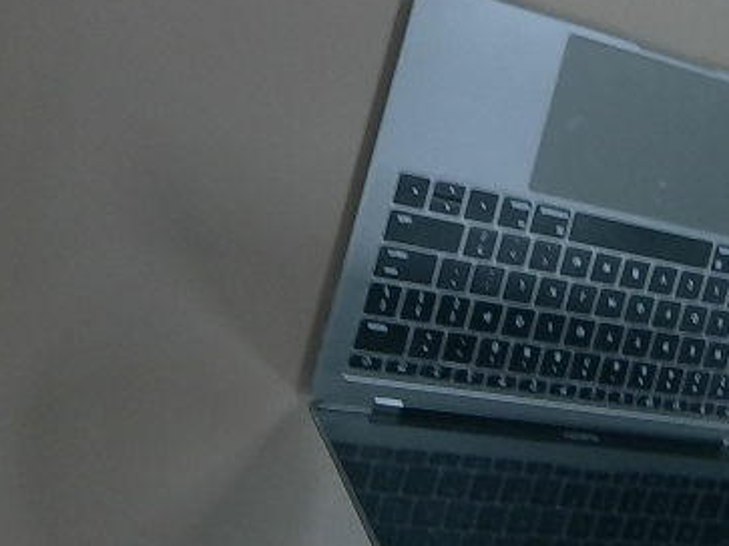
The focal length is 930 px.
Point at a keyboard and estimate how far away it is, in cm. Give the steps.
Position in the image: (497, 294)
Edges: (564, 400), (603, 218)
Span in the image = √((603 - 564)² + (400 - 218)²) = 186 px
Physical span ≈ 10.1 cm
Distance = focal length × physical span / span in the image = 930 × 10.1 / 186 = 50.5 cm
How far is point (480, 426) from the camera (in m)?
0.48
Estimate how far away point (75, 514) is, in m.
0.42
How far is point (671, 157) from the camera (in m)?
0.51
